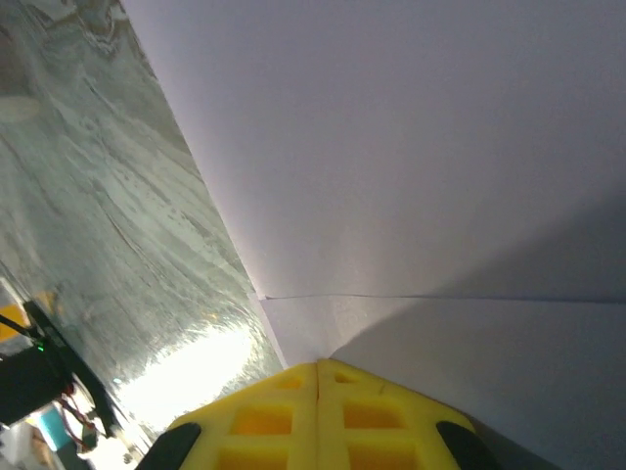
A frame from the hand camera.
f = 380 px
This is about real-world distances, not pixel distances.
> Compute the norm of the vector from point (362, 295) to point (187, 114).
Straight line: 2.4 inches.
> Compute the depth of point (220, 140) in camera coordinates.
The depth is 3.4 inches.
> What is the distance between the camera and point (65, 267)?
Depth: 10.1 inches.
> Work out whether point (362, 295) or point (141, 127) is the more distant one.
Point (141, 127) is deeper.
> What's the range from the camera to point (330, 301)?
Looks like 3.2 inches.
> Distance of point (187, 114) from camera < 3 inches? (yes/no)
no
